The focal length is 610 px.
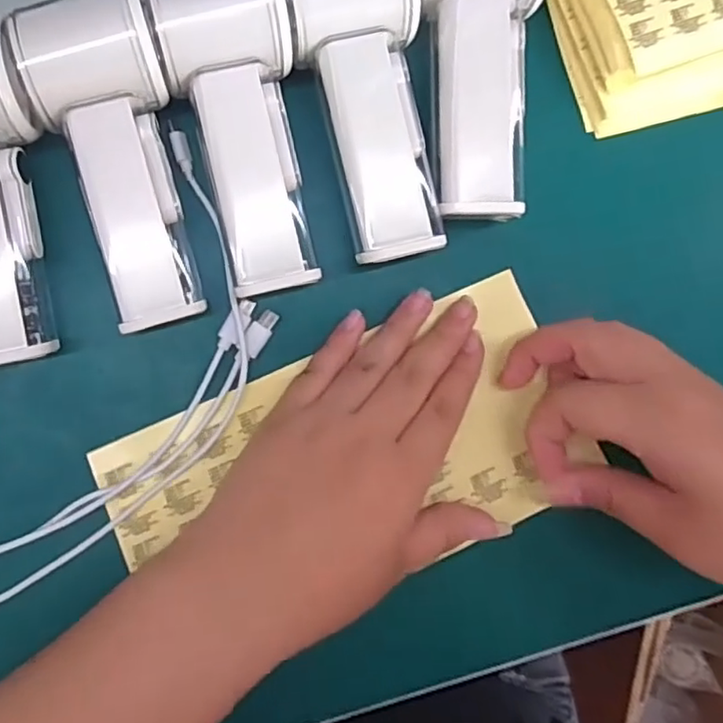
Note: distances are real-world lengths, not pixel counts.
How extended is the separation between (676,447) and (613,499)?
0.037m

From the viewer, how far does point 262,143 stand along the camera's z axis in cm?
25.5

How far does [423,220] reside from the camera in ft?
0.913

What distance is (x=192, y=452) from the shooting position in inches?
11.21

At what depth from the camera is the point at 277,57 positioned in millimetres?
250

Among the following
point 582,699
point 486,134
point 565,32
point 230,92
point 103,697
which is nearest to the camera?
point 103,697

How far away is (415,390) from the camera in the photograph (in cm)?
28.4

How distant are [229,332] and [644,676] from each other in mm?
534

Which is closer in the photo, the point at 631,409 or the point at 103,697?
the point at 103,697

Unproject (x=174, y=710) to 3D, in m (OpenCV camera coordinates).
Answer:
(-0.068, 0.119, 0.232)

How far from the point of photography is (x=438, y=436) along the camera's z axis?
0.931ft

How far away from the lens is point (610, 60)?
11.89 inches

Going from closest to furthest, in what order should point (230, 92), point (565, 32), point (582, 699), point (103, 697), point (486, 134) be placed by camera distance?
point (103, 697), point (230, 92), point (486, 134), point (565, 32), point (582, 699)

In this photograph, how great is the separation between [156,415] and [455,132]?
0.191 metres

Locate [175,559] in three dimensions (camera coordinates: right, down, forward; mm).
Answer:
(-75, 75, 248)

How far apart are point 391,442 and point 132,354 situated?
5.00 inches

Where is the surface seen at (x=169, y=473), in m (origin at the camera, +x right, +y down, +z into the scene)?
(-0.090, 0.049, 0.282)

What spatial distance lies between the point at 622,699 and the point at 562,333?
479mm

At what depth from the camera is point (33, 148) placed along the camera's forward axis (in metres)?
0.251

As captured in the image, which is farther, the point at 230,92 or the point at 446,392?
the point at 446,392

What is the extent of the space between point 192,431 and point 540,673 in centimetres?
33.1

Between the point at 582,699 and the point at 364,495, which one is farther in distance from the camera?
the point at 582,699

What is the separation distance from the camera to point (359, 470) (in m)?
0.263
